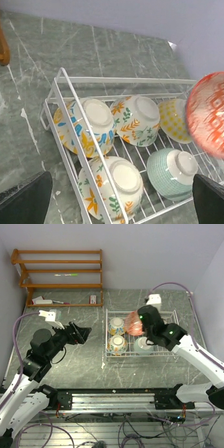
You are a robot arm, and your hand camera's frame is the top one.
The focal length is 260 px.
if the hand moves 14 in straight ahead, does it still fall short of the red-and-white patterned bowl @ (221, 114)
Nope

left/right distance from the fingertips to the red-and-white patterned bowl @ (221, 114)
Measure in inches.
Something like 5.2 in to the right.

